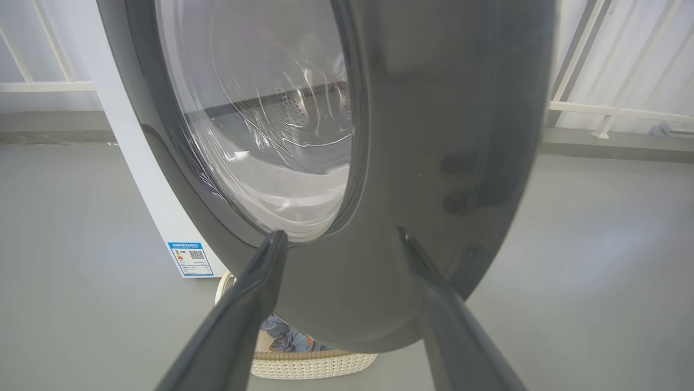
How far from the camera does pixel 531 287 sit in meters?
0.624

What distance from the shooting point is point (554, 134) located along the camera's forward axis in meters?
1.319

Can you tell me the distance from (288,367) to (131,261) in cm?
50.5

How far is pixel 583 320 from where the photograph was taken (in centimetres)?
55.2

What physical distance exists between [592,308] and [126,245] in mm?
1126

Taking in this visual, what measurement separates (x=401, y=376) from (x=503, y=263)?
0.408m

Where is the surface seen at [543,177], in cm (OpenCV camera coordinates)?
(81.6, -5.2, 107.3)

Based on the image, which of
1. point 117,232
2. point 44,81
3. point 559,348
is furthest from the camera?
point 44,81

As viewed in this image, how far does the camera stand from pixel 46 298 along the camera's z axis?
533mm

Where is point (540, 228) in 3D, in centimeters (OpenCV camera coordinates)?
(60.4, 11.7, 80.6)

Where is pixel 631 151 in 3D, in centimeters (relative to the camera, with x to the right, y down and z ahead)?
(139.4, -18.9, 122.8)

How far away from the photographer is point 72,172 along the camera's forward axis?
0.949 metres

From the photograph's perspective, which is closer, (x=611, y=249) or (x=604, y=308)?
(x=604, y=308)

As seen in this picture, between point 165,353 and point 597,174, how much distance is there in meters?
1.619

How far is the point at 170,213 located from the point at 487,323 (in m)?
0.652

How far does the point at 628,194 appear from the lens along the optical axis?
1.003 m

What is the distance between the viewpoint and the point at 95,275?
1.935ft

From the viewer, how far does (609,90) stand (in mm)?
1192

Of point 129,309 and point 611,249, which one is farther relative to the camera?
point 611,249

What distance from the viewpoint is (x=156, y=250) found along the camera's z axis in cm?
66.2

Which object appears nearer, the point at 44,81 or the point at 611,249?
the point at 611,249

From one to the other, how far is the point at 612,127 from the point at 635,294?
1095 mm

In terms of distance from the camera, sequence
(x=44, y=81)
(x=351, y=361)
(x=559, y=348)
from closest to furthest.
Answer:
(x=351, y=361)
(x=559, y=348)
(x=44, y=81)
